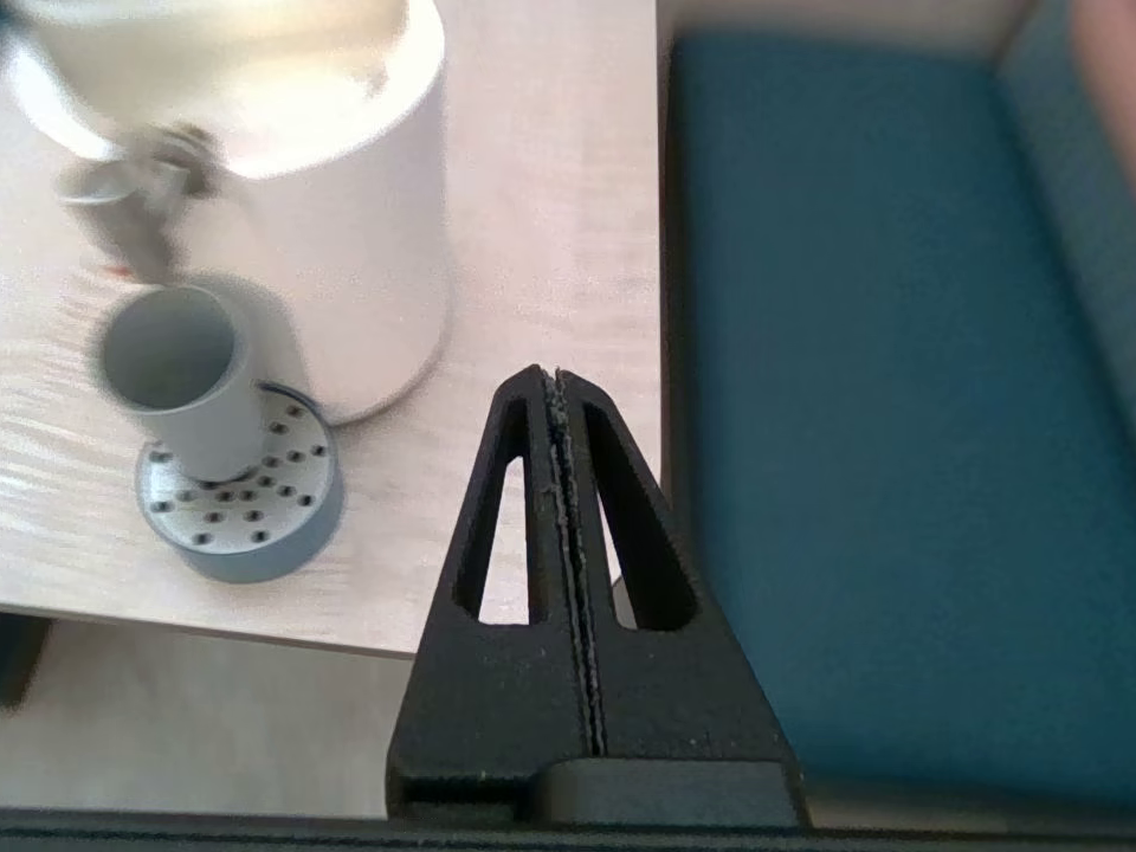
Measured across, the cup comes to 2.9 inches.
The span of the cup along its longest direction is 4.2 inches.
